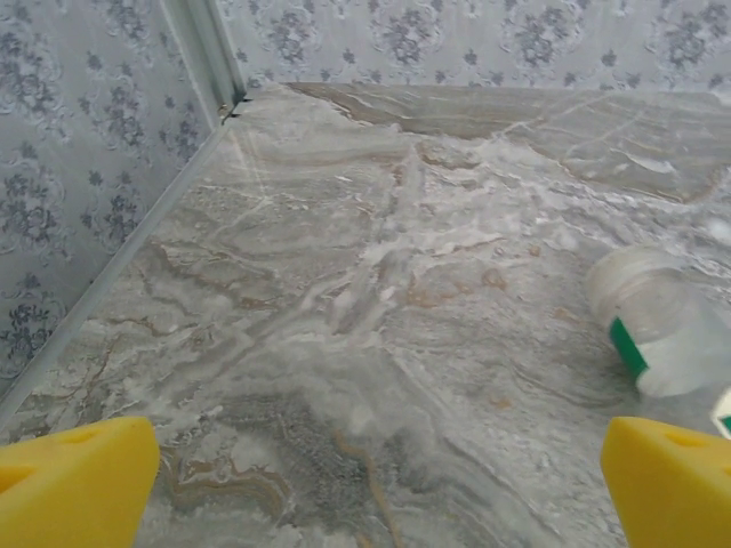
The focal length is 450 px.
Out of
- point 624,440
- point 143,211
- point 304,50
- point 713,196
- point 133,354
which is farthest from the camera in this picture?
point 304,50

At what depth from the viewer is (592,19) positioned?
35.9cm

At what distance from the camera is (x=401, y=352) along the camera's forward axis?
233 millimetres

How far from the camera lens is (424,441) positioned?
20.2 cm

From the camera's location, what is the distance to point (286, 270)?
10.97 inches

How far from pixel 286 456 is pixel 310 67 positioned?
381mm

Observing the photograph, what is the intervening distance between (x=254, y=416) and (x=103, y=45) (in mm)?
313

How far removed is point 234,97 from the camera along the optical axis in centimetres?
47.1

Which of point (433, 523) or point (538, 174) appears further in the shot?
point (538, 174)

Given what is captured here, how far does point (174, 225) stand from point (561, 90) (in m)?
0.333

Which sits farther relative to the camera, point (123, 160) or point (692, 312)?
point (123, 160)

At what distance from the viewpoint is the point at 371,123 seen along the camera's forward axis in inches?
14.82

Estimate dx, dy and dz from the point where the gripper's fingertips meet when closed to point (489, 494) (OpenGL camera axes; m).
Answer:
(0.048, -0.056, -0.092)

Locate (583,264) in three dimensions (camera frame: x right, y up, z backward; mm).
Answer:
(122, 6, -257)

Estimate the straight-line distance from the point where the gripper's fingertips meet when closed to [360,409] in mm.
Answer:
125

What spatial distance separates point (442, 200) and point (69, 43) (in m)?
0.286

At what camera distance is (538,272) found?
25.7 centimetres

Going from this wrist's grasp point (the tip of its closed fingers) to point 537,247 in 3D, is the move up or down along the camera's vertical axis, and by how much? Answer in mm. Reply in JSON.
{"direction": "up", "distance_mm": 52}

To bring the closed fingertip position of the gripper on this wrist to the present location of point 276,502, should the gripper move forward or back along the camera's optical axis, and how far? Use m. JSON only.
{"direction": "forward", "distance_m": 0.098}

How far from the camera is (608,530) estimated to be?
0.172m

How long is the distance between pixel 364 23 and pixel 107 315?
1.063 ft

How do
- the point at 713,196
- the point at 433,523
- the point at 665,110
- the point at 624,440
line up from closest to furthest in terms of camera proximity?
the point at 624,440
the point at 433,523
the point at 713,196
the point at 665,110

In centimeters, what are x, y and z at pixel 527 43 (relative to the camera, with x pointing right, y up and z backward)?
(13.5, 20.0, -38.4)

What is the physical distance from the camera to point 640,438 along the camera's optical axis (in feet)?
0.263

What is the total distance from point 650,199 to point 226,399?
0.282 m

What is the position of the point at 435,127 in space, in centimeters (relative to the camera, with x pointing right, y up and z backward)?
(5.3, 12.0, -36.4)
